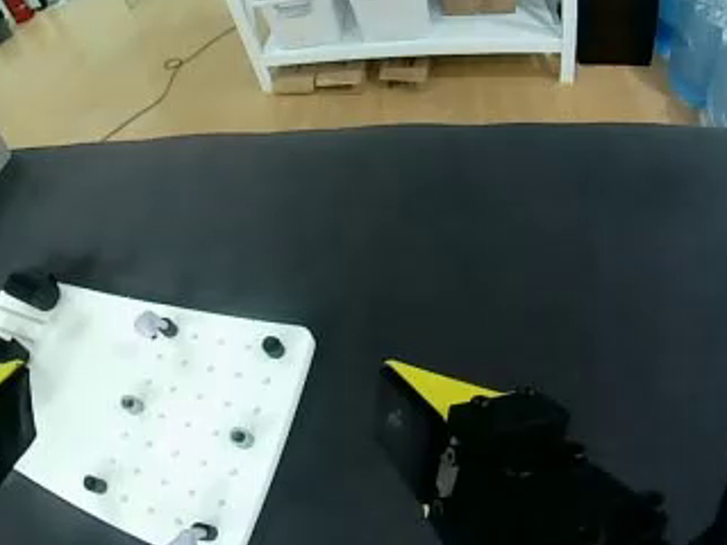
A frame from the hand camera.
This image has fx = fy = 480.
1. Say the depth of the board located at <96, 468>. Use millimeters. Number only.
258
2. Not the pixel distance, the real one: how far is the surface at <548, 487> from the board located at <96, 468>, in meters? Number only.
0.289
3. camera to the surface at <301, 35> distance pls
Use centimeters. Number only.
155.6
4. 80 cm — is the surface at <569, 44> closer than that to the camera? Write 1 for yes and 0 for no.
0
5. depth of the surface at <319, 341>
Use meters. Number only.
0.300
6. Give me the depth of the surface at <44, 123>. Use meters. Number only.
1.959
